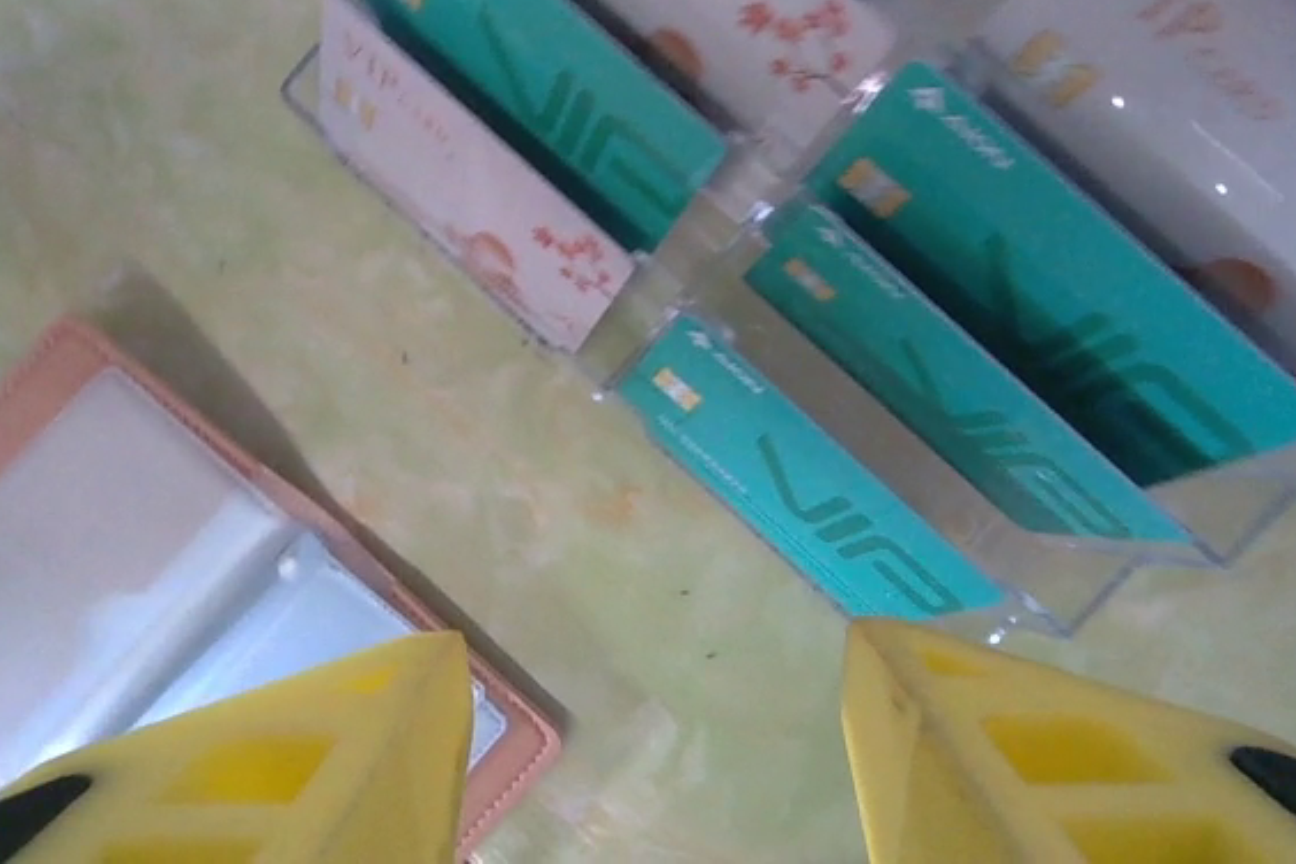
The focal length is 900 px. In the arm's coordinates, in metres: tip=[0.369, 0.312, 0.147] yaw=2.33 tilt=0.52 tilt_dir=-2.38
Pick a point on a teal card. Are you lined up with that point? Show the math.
Teal card: pixel (715, 414)
Where the gripper would land: (655, 507)
Offset right in the picture ≈ 0.014 m
Offset up in the picture ≈ 0.023 m
Picture right, in the arm's axes = (cos(yaw), sin(yaw)) = (cos(2.33), sin(2.33)) = (-0.688, 0.725)
Picture up, in the arm's axes = (-sin(yaw), cos(yaw)) = (-0.725, -0.688)
Move = offset right × picture right + offset up × picture up = 0.014 × (-0.688, 0.725) + 0.023 × (-0.725, -0.688) = (-0.026, -0.006) m
New position = tip + move = (0.369, 0.312) + (-0.026, -0.006) = (0.343, 0.306) m
Distance to move = √((-0.026)² + (-0.006)²) = 0.027 m
Lined up (within 0.02 m)? 0.027 ≥ 0.02, so no
